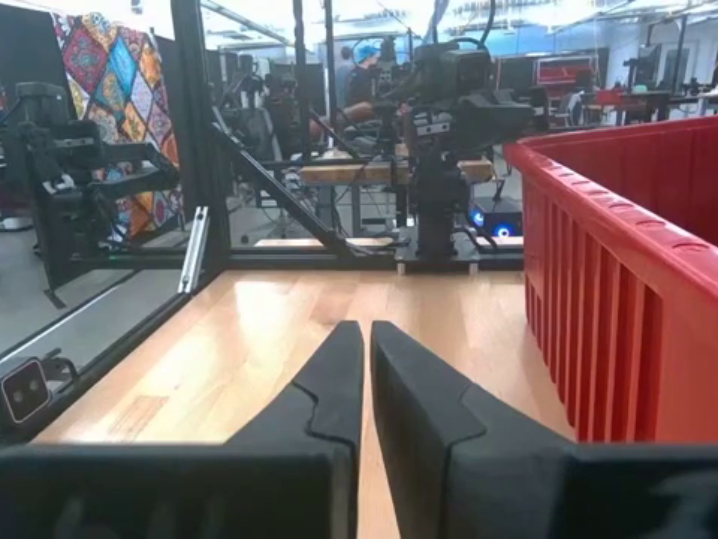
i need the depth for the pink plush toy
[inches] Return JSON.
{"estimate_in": null}
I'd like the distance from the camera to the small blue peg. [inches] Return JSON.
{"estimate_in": null}
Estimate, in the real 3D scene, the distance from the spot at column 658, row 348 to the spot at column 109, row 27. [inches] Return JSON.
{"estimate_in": 169.4}
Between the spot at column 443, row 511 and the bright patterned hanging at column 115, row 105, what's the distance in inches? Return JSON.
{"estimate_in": 166.7}
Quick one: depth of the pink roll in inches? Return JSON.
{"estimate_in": null}
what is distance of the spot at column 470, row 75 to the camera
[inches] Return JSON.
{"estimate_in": 22.9}
